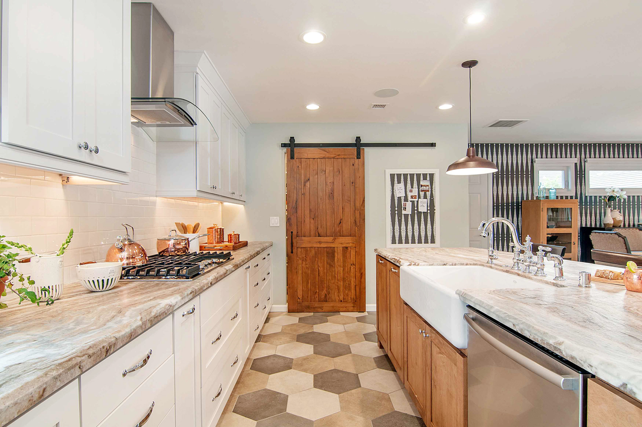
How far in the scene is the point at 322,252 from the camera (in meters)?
4.05

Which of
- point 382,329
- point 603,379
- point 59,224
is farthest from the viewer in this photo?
point 382,329

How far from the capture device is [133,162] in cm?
207

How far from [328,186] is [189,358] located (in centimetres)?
296

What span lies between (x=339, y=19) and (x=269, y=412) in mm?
2507

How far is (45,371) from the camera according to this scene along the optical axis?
2.05 ft

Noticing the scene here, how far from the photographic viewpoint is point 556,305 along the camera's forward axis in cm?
102

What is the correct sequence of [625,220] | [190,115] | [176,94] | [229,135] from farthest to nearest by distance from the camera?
[625,220]
[229,135]
[176,94]
[190,115]

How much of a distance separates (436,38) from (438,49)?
15 cm

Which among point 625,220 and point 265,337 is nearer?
point 265,337

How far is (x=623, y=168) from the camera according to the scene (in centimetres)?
559

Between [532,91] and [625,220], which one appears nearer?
[532,91]

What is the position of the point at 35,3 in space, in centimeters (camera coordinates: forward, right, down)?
(91, -83, -61)

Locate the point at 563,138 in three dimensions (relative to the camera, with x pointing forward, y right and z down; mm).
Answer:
(5152, 4009, -1246)

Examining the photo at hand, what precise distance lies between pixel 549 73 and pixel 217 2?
279 centimetres

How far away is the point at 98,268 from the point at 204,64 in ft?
5.96

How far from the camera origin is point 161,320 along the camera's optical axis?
3.63 ft

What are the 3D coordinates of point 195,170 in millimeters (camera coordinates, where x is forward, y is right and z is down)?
(2377, -960, -330)

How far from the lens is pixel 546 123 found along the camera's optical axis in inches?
169

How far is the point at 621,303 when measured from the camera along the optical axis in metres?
1.02

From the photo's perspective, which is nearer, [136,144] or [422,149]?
[136,144]

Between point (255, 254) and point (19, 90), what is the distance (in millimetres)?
2132

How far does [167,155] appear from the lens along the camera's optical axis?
238 cm
